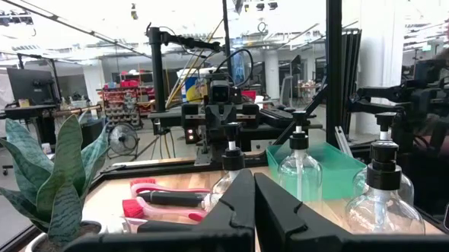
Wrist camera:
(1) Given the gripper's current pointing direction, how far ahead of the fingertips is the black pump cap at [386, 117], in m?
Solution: About 0.208 meters.
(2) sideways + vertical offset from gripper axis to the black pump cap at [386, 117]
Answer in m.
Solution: Right: 0.185 meters, then down: 0.025 meters.
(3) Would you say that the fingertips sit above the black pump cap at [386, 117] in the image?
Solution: No.
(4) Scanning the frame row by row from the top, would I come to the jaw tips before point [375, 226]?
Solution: Yes.
